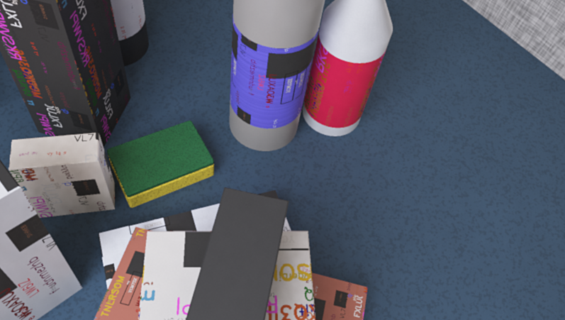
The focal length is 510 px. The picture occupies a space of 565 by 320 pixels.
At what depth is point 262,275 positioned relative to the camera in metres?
0.292

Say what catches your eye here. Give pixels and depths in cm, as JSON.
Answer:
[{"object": "sponge", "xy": [161, 162], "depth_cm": 49.7}, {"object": "box", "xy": [63, 174], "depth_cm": 43.1}]

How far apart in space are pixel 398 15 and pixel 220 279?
527 mm

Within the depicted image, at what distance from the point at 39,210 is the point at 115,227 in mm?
68

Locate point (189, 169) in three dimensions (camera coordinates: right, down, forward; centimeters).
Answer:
(-9.0, 1.0, 49.6)

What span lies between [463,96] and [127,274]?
44.1 centimetres

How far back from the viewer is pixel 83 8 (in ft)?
1.367

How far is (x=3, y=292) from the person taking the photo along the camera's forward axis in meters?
0.369

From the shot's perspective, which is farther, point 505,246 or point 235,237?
point 505,246

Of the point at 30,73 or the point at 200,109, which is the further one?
the point at 200,109

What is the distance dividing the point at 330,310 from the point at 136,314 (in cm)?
15.6

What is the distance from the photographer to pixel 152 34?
2.067ft

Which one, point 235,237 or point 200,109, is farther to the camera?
point 200,109

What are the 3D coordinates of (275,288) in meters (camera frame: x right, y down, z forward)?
(-0.005, 0.086, 0.345)

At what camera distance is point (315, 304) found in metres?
0.426

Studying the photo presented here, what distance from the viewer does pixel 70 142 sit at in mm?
431

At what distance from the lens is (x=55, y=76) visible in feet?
1.473

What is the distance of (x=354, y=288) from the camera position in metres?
0.438
